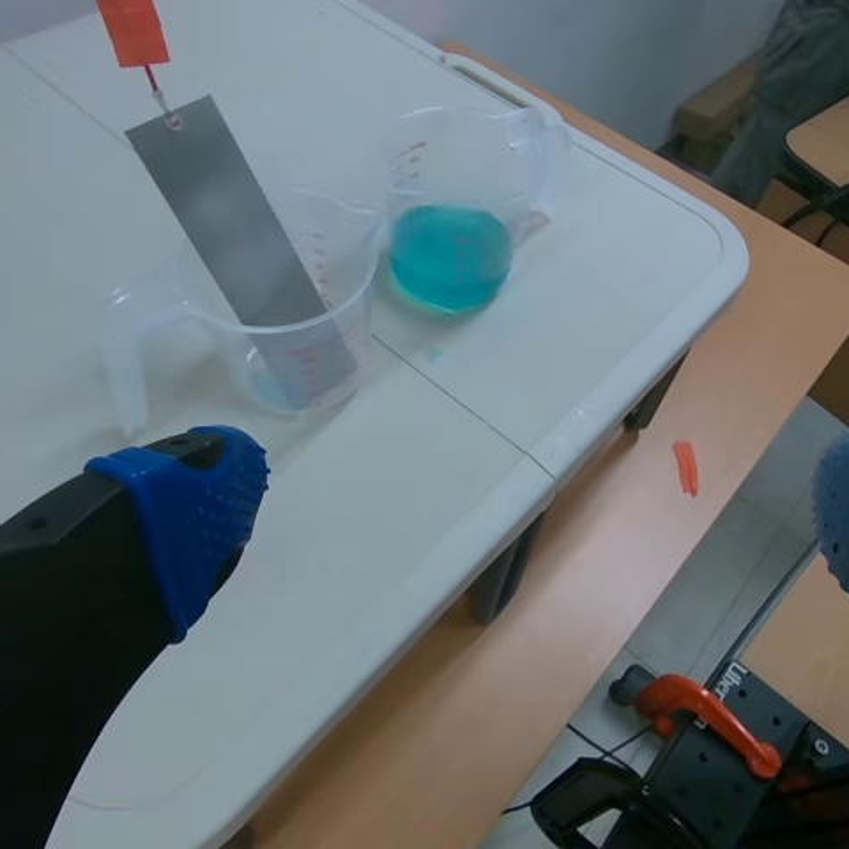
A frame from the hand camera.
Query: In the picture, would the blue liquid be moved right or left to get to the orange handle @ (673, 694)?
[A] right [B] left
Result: [A] right
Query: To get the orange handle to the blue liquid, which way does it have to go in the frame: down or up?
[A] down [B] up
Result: [B] up
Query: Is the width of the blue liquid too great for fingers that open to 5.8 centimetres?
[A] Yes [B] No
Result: [A] Yes
